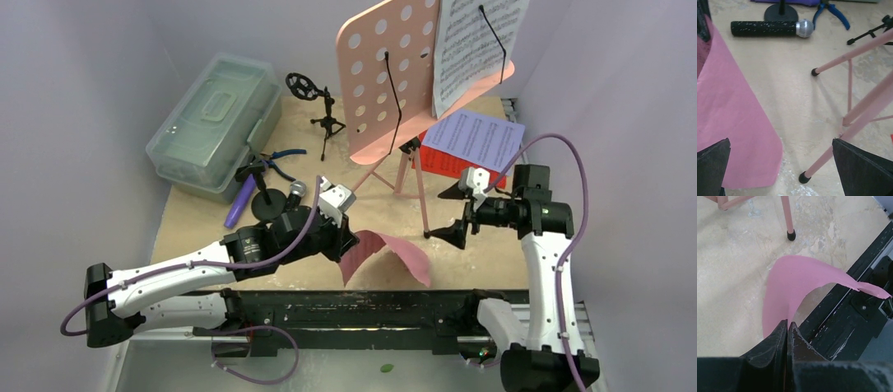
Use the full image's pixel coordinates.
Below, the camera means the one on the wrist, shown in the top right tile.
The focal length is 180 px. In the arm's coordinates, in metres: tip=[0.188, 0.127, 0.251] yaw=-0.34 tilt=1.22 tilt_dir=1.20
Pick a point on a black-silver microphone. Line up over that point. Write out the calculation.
Black-silver microphone: at (771, 28)
Spot straight below the gripper: (773, 171)
Gap right in the image ≈ -0.013 m
Gap up in the image ≈ 0.372 m
Image right, in the arm's axes = (cos(yaw), sin(yaw)) = (cos(-0.34), sin(-0.34)) = (0.943, -0.333)
Image up, in the arm's axes = (-sin(yaw), cos(yaw)) = (0.333, 0.943)
Move = gap right × image right + gap up × image up = -0.013 × (0.943, -0.333) + 0.372 × (0.333, 0.943) = (0.112, 0.355) m
New position = tip + move = (0.188, 0.127) + (0.112, 0.355) = (0.300, 0.482) m
Distance to move = √(0.112² + 0.355²) = 0.372 m
Lined up before the move (within 0.02 m)? 0.372 ≥ 0.02, so no
